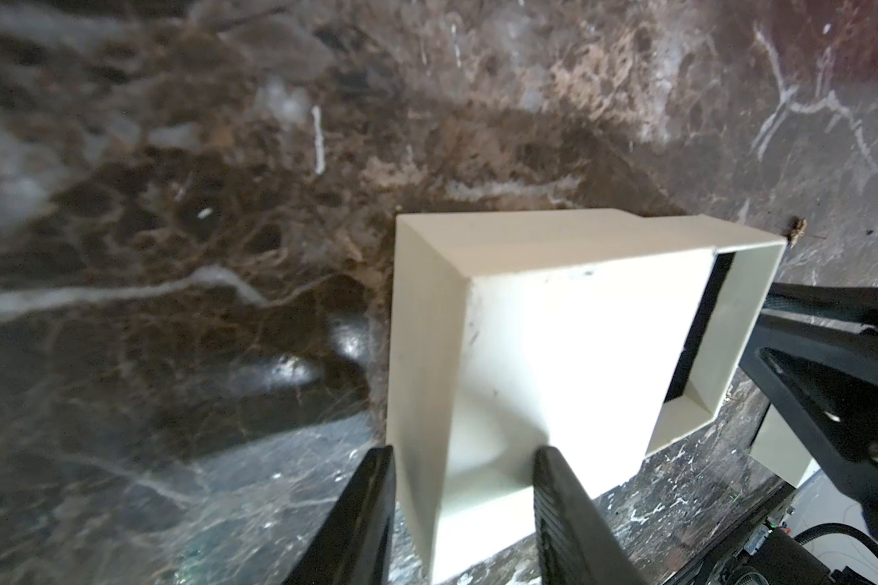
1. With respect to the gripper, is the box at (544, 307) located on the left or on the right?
Right for the box at (544, 307).
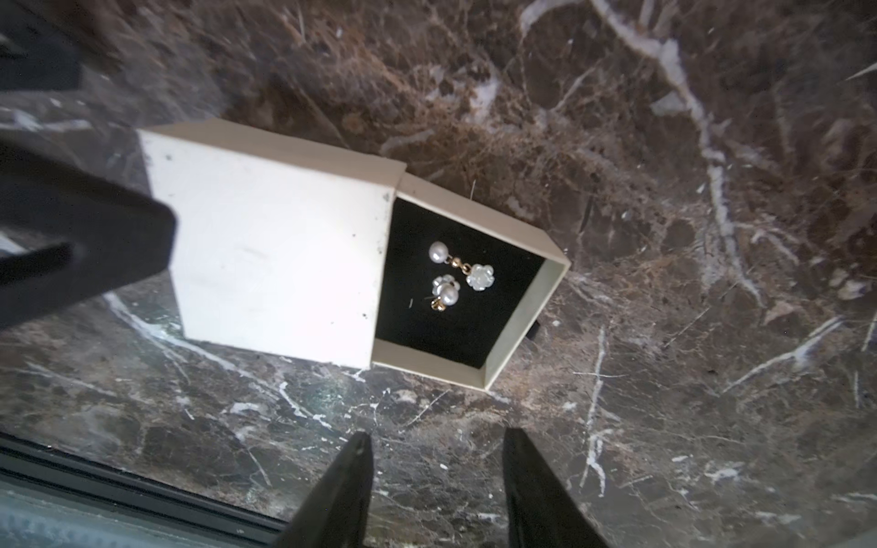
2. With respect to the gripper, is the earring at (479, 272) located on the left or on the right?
Right for the earring at (479, 272).
